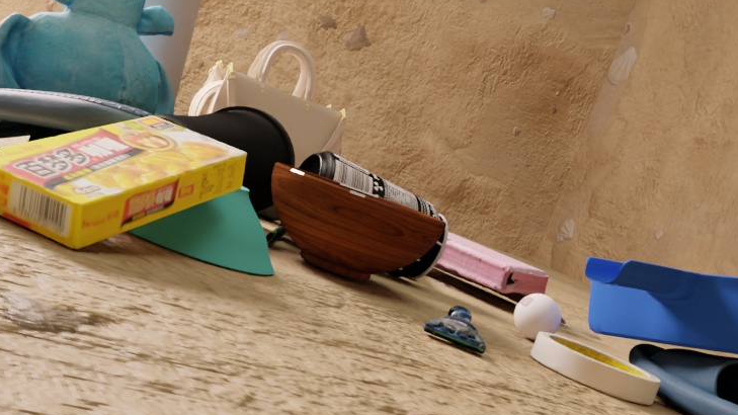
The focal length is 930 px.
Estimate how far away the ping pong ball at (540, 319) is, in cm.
80.6
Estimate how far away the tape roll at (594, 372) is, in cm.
68.8
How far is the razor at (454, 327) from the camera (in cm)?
66.4
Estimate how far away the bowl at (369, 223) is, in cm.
75.7
